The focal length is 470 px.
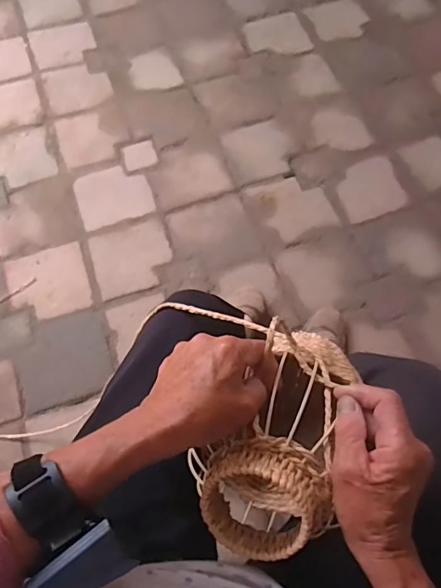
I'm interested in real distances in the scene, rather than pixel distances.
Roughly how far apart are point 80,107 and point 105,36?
319 millimetres

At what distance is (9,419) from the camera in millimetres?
942

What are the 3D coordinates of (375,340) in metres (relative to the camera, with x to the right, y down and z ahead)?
(0.329, 0.105, 1.007)

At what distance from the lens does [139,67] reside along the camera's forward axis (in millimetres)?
1515

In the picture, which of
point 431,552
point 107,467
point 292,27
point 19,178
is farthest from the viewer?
point 292,27

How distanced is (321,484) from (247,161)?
3.501 feet

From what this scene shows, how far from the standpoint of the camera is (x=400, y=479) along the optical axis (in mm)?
319

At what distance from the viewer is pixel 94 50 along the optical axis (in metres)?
1.567

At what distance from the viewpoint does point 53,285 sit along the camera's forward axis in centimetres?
110.5

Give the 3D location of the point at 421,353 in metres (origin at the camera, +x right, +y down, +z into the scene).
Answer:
(0.425, 0.133, 1.003)

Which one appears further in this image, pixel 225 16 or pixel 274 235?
pixel 225 16

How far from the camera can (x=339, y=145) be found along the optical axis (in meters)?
1.318

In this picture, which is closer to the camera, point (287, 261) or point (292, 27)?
point (287, 261)

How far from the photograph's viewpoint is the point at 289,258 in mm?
1132

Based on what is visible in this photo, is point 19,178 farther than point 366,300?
Yes

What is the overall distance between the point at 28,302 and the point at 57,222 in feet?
0.771

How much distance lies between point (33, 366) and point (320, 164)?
34.22 inches

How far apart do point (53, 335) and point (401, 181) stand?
36.83 inches

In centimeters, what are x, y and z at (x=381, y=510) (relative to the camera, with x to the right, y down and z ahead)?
(11.3, 15.3, 31.8)

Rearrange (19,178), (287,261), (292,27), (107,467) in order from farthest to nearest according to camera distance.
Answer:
(292,27), (19,178), (287,261), (107,467)

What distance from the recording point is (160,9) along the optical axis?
5.422ft

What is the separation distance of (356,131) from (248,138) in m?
0.286

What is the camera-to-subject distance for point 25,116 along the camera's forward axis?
55.51 inches
